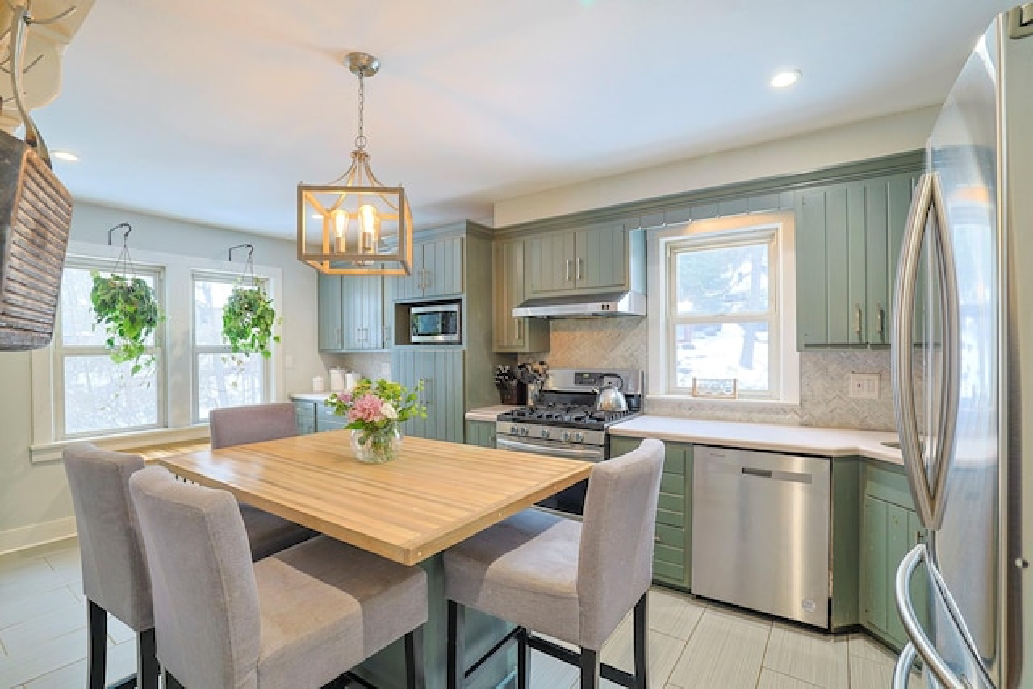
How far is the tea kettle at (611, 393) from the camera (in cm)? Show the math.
Opposite edges: (611, 373), (611, 413)
True size ~ 28.1 cm
Apparent size = 413 - 373 = 40 px
Focal length ~ 470 px
Depth = focal length * true size / apparent size = 470 * 28.1 / 40 = 330.2 cm
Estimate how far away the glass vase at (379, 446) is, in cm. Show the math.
Opposite edges: (350, 444), (401, 444)
True size ~ 22.0 cm
Apparent size = 401 - 350 = 51 px
Depth = focal length * true size / apparent size = 470 * 22.0 / 51 = 202.7 cm
